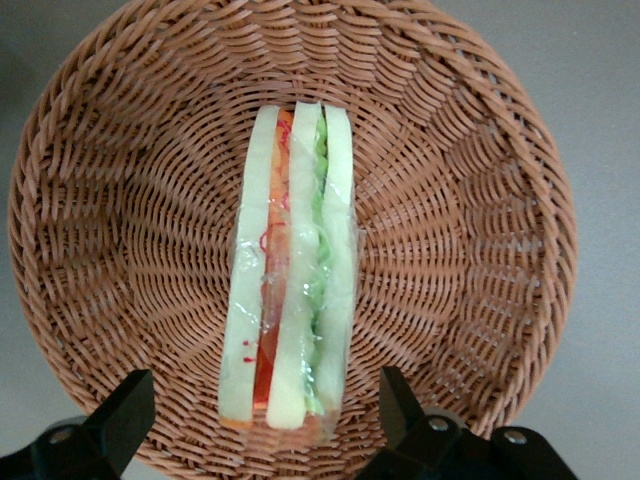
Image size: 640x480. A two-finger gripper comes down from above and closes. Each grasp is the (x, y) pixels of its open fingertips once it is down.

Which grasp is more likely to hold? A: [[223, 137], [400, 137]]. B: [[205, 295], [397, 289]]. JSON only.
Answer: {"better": "B", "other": "off_balance"}

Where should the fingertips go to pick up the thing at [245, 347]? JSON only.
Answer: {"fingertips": [[219, 251], [382, 258]]}

